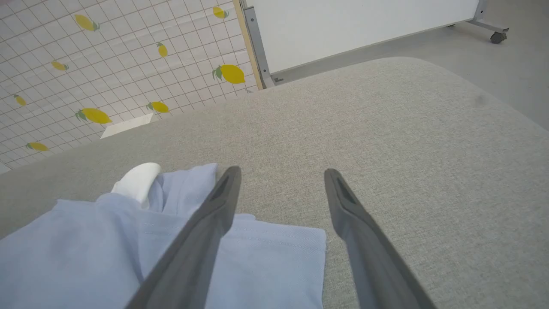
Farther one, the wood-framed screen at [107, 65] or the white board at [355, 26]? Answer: The more distant is the white board.
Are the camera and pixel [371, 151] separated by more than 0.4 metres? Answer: no
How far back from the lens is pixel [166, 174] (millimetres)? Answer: That's 255 millimetres.
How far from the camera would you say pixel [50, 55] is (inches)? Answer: The depth is 24.3 inches.
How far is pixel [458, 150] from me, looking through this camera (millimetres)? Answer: That's 221 millimetres.
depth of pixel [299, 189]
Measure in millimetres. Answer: The depth is 218 millimetres.
